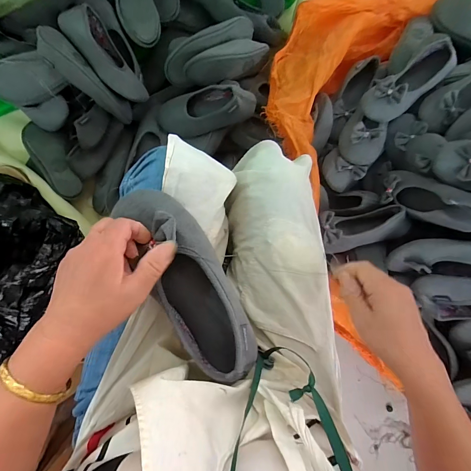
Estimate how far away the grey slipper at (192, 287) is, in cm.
34.3
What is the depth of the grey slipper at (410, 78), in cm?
70.7
